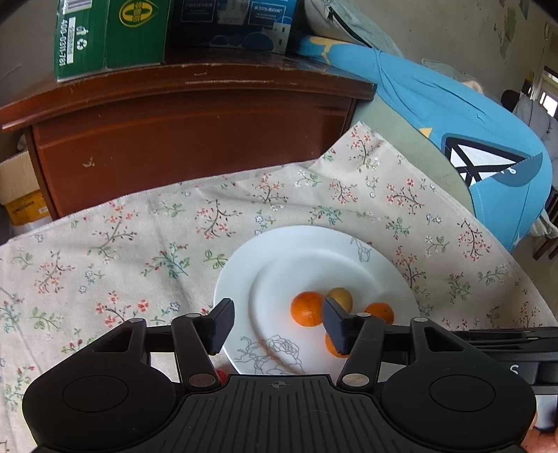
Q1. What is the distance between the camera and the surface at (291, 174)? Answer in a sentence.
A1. In camera coordinates, the surface at (291, 174) has a depth of 38.9 cm.

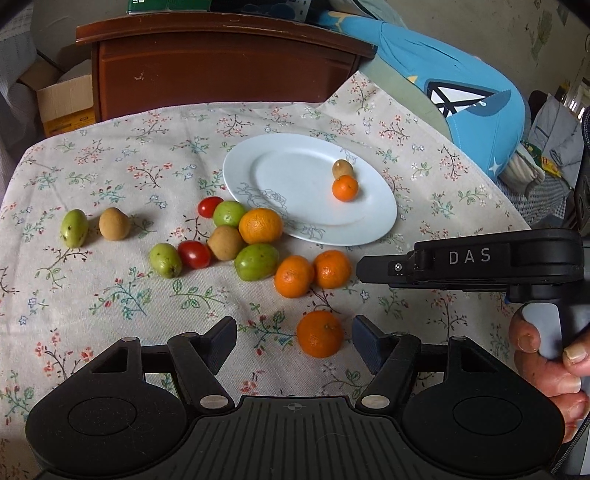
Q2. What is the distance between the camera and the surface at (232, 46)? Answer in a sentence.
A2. In camera coordinates, the surface at (232, 46) has a depth of 31.5 cm.

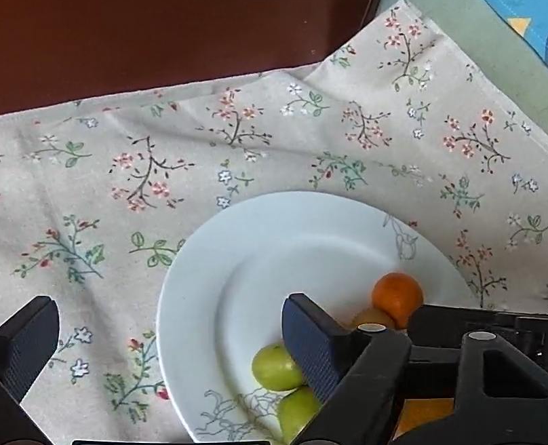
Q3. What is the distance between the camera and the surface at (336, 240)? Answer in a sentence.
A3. In camera coordinates, the surface at (336, 240) has a depth of 32.6 cm.

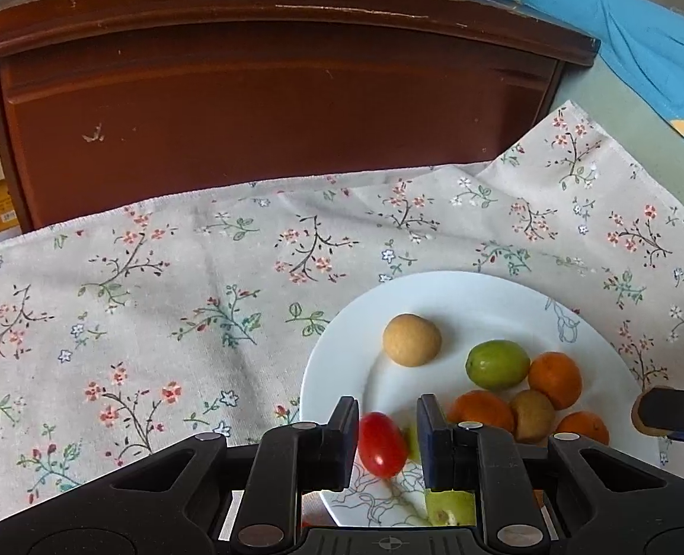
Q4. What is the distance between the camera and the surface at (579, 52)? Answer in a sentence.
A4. In camera coordinates, the surface at (579, 52) has a depth of 31.4 cm.

